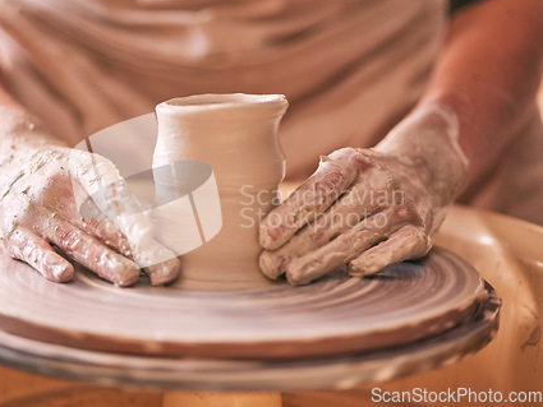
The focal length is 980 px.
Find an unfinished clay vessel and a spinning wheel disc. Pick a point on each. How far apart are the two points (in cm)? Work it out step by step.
Unfinished clay vessel: at (235, 180), depth: about 67.1 cm
Spinning wheel disc: at (219, 311), depth: about 62.1 cm
Gap in the image plane: about 8.5 cm
Depth gap = 67.1 - 62.1 = 5.0 cm
Total distance = sqrt(gap in the image plane^2 + depth gap^2) = sqrt(8.5^2 + 5.0^2) = 9.9 cm
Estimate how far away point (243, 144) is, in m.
0.665
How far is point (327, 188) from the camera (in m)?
0.680
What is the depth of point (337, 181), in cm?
68.7
